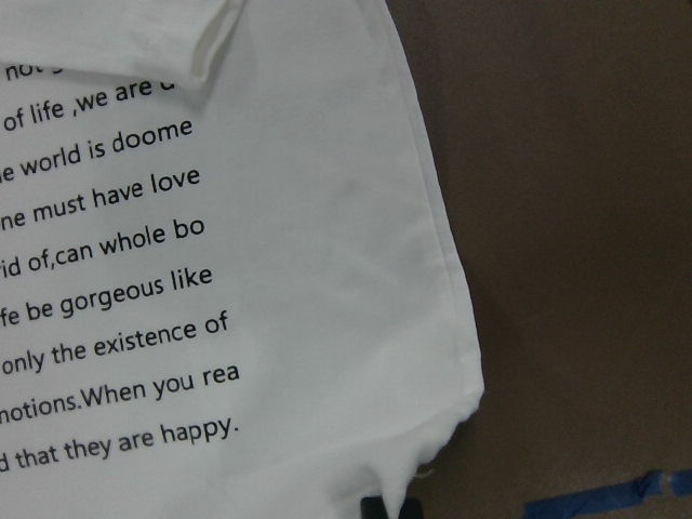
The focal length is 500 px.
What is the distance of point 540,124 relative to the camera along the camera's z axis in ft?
0.678

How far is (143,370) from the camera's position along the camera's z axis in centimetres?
22.4

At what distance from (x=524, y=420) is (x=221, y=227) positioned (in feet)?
0.503

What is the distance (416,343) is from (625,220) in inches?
3.87

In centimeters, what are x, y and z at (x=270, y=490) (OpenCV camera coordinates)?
(-3.3, 9.9, 21.3)

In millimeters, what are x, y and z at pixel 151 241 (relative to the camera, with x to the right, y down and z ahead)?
(-88, -7, 224)

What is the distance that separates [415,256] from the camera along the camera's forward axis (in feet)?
0.692

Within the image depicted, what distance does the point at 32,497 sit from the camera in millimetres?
229

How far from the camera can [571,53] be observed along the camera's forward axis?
206 millimetres

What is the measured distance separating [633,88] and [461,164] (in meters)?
0.075

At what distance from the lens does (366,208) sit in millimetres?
214

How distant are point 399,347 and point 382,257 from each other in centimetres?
3.9

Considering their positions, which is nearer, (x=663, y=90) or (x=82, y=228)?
(x=663, y=90)

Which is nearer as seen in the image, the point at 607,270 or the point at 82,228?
the point at 607,270

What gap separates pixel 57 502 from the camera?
22.8cm

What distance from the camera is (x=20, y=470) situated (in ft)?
0.756

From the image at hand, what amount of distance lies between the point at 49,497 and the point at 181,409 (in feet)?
0.252

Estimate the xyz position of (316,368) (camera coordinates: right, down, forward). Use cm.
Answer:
(-1.3, 4.8, 21.6)

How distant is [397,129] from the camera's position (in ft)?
0.696

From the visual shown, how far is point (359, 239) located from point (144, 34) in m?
0.133
